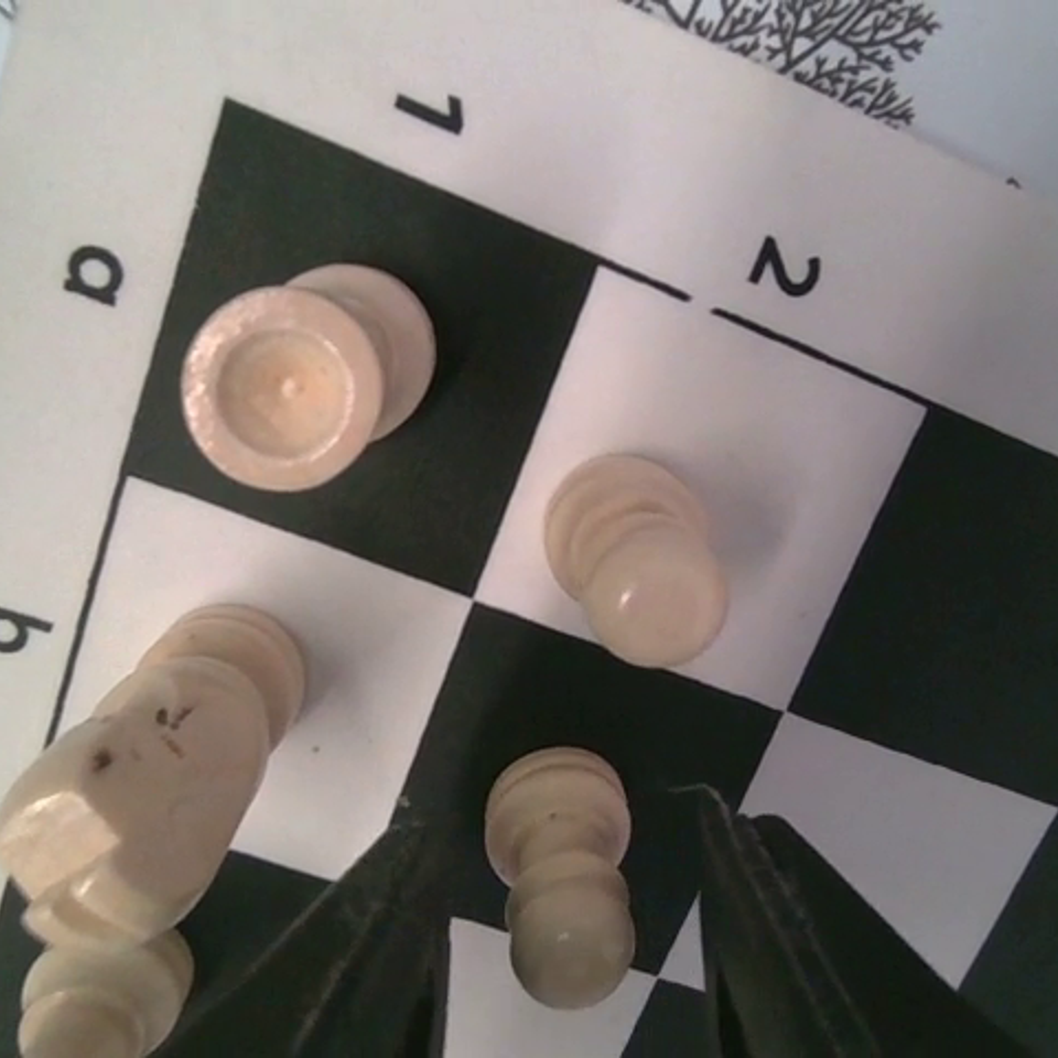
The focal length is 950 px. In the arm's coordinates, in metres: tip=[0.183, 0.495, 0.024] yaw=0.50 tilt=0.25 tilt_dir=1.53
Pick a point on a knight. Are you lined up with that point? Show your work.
Knight: at (133, 794)
Going straight down, the gripper lands at: (594, 874)
Offset right in the picture ~ -0.036 m
Offset up in the picture ~ 0.022 m
Picture right, in the arm's axes = (cos(yaw), sin(yaw)) = (cos(0.50), sin(0.50)) = (0.878, 0.479)
Picture up, in the arm's axes = (-sin(yaw), cos(yaw)) = (-0.479, 0.878)
Move = offset right * picture right + offset up * picture up = -0.036 * (0.878, 0.479) + 0.022 * (-0.479, 0.878) = (-0.042, 0.002) m
Goal = tip + move = (0.183, 0.495) + (-0.042, 0.002) = (0.141, 0.497) m
Distance to move = sqrt((-0.042)**2 + 0.002**2) = 0.042 m
Lined up (within 0.02 m)? 0.042 >= 0.02, so no
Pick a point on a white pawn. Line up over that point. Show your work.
White pawn: at (563, 871)
Going straight down, the gripper lands at: (594, 874)
Offset right in the picture ~ -0.004 m
Offset up in the picture ~ 0.006 m
Picture right, in the arm's axes = (cos(yaw), sin(yaw)) = (cos(0.50), sin(0.50)) = (0.878, 0.479)
Picture up, in the arm's axes = (-sin(yaw), cos(yaw)) = (-0.479, 0.878)
Move = offset right * picture right + offset up * picture up = -0.004 * (0.878, 0.479) + 0.006 * (-0.479, 0.878) = (-0.006, 0.003) m
Goal = tip + move = (0.183, 0.495) + (-0.006, 0.003) = (0.177, 0.498) m
Distance to move = sqrt((-0.006)**2 + 0.003**2) = 0.007 m
Lined up already (within 0.02 m)? 0.007 < 0.02, so yes
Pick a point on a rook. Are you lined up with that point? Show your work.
Rook: at (298, 386)
Going straight down, the gripper lands at: (594, 874)
Offset right in the picture ~ -0.022 m
Offset up in the picture ~ 0.051 m
Picture right, in the arm's axes = (cos(yaw), sin(yaw)) = (cos(0.50), sin(0.50)) = (0.878, 0.479)
Picture up, in the arm's axes = (-sin(yaw), cos(yaw)) = (-0.479, 0.878)
Move = offset right * picture right + offset up * picture up = -0.022 * (0.878, 0.479) + 0.051 * (-0.479, 0.878) = (-0.044, 0.034) m
Goal = tip + move = (0.183, 0.495) + (-0.044, 0.034) = (0.139, 0.529) m
Distance to move = sqrt((-0.044)**2 + 0.034**2) = 0.056 m
Lined up (within 0.02 m)? 0.056 >= 0.02, so no
